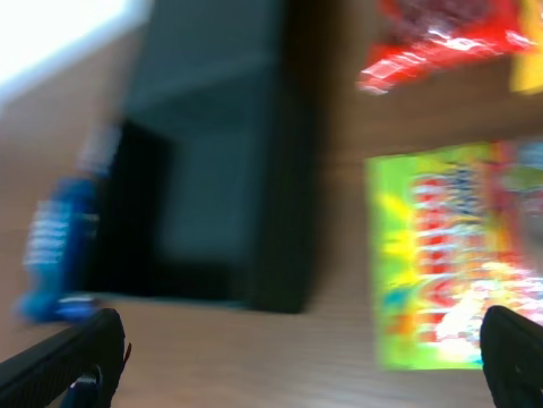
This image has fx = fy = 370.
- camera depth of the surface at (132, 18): 59.4 centimeters.
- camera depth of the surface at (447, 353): 21.4 centimeters.
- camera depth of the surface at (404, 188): 25.7 centimeters.
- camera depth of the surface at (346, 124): 30.7 centimeters.
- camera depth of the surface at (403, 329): 23.2 centimeters.
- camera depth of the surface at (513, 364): 7.6 centimeters.
